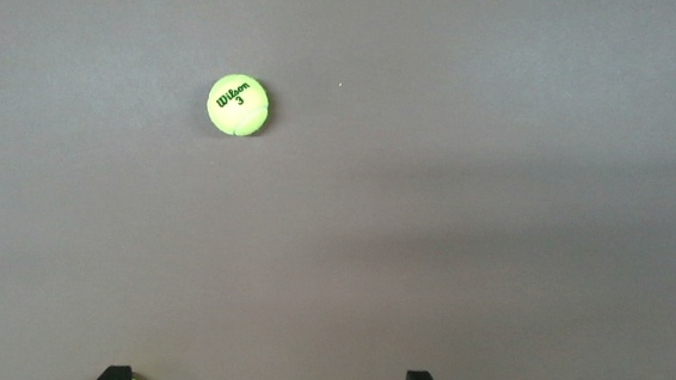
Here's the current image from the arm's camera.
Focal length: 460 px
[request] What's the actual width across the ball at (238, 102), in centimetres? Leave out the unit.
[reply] 6.7
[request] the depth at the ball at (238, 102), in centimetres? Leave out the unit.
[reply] 50.0
